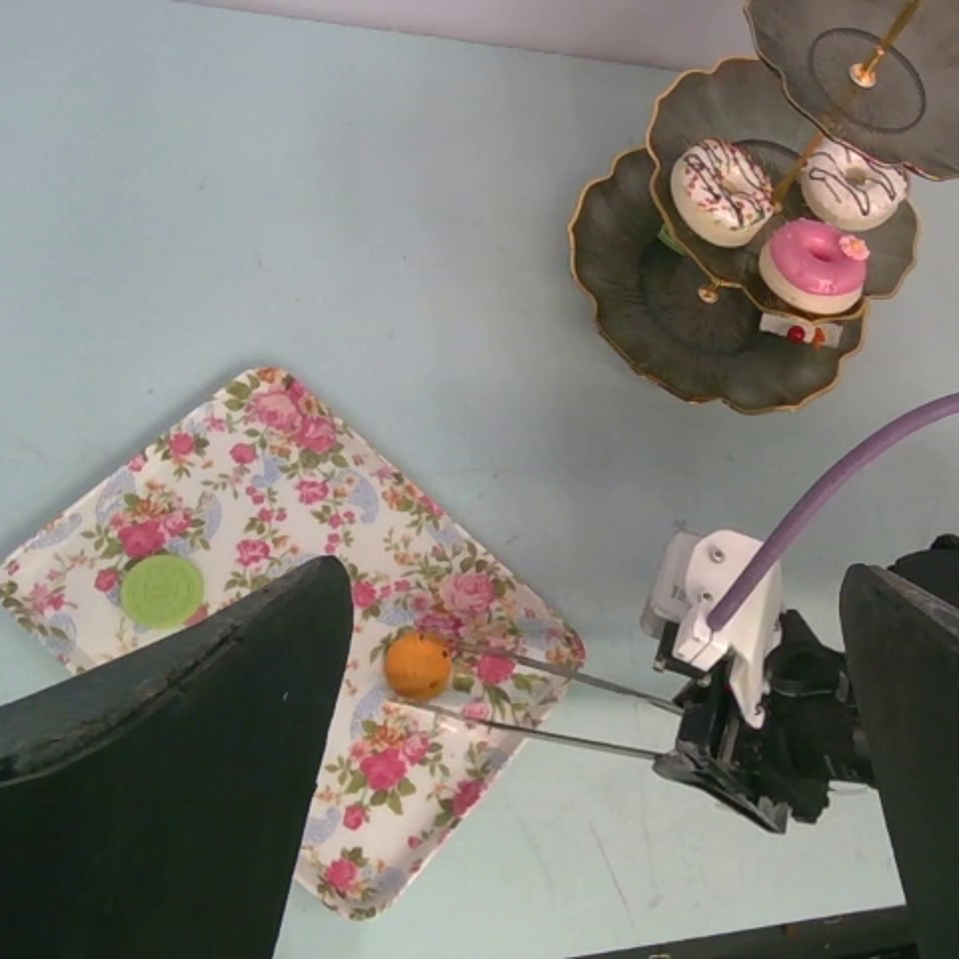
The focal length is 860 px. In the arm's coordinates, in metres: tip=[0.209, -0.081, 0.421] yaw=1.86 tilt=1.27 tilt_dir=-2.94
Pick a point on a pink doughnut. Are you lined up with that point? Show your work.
Pink doughnut: pixel (816, 254)
Going straight down, the gripper lands at: (425, 753)
Error right in the image ≈ 0.214 m
Error up in the image ≈ 0.294 m
Image right, in the arm's axes = (cos(yaw), sin(yaw)) = (cos(1.86), sin(1.86)) = (-0.285, 0.958)
Image up, in the arm's axes = (-sin(yaw), cos(yaw)) = (-0.958, -0.285)
Move = error right × image right + error up × image up = 0.214 × (-0.285, 0.958) + 0.294 × (-0.958, -0.285) = (-0.343, 0.121) m
New position = tip + move = (0.209, -0.081) + (-0.343, 0.121) = (-0.134, 0.040) m
Length of the move = √((-0.343)² + 0.121²) = 0.364 m
Lined up (within 0.02 m)? 0.364 ≥ 0.02, so no
